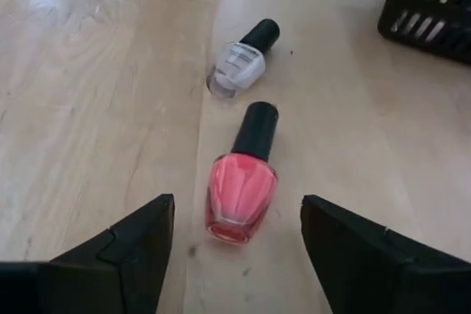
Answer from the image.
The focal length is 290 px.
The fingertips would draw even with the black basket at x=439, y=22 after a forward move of 8.3 centimeters.
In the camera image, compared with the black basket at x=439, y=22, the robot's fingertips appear lower.
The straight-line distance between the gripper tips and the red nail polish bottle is 1.2 centimeters.
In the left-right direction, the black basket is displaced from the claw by 12.0 centimeters right.
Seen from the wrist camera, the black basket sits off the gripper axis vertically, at 6.9 centimeters up.
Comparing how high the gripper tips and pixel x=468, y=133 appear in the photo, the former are lower.
